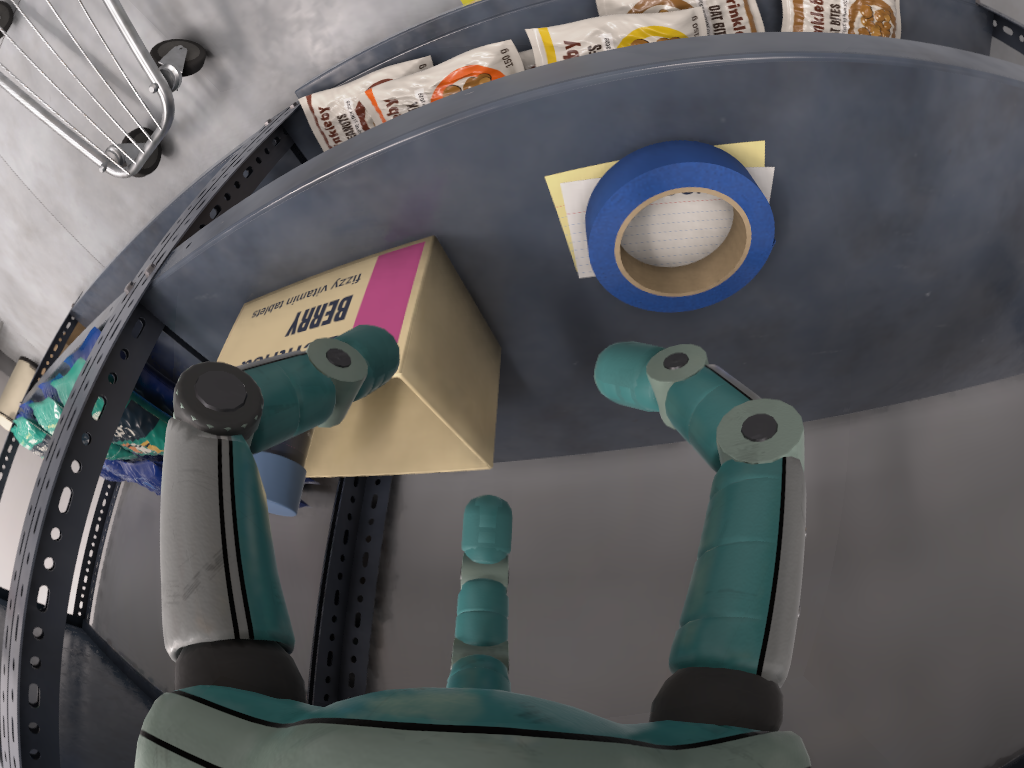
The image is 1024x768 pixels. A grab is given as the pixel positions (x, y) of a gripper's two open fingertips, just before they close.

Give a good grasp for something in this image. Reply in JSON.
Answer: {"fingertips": [[577, 261], [638, 239]]}

